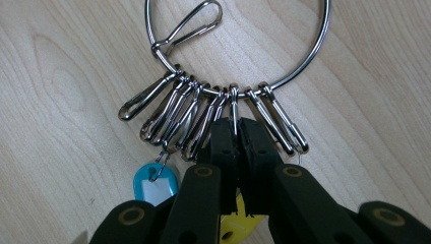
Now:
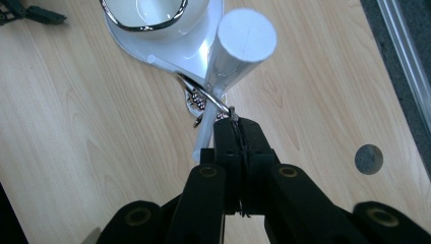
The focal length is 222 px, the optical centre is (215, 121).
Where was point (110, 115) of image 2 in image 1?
out of view
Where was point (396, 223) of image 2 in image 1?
on the gripper
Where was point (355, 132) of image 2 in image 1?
out of view
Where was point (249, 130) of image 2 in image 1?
on the gripper
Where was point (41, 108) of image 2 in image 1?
out of view
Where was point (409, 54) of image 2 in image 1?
out of view
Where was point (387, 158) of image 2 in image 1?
out of view
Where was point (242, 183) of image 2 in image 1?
on the gripper
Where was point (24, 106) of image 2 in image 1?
out of view
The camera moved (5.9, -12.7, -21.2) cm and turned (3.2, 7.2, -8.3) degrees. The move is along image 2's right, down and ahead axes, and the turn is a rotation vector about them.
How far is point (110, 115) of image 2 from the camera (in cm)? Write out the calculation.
In image 1: out of view, so can't triangulate
Depth ≈ 31.3 cm
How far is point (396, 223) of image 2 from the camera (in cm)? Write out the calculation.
In image 1: it moves with the camera, so can't triangulate
Depth ≈ 5.2 cm
